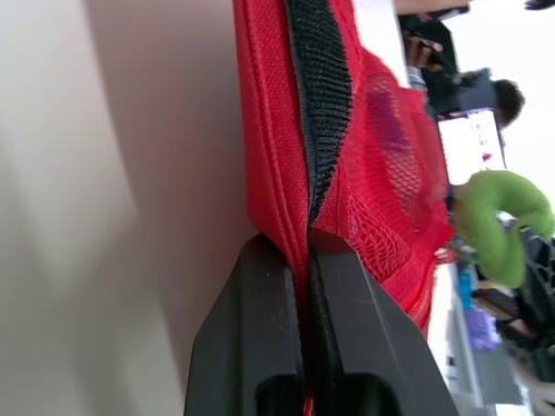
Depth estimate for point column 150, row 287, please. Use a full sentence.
Seen from the camera, point column 150, row 287 lies at a depth of 9.1 cm.
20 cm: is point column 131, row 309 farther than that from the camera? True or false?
false
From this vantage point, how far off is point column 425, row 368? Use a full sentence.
The range from the camera to point column 425, row 368 is 6.2 cm.
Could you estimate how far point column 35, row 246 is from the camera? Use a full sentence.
The camera sees point column 35, row 246 at a depth of 7.5 cm.
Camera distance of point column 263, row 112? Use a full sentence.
The distance between the lens and point column 263, row 112 is 7.9 cm.
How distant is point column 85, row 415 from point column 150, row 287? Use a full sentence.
Point column 150, row 287 and point column 85, row 415 sit about 2.6 cm from each other.
